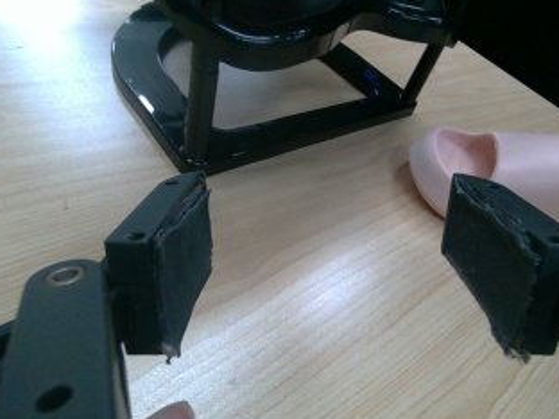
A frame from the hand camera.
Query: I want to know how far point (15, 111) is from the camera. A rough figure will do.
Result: 27 centimetres.
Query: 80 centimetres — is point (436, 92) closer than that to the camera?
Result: Yes.
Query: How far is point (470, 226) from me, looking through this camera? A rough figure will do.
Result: 10 centimetres.
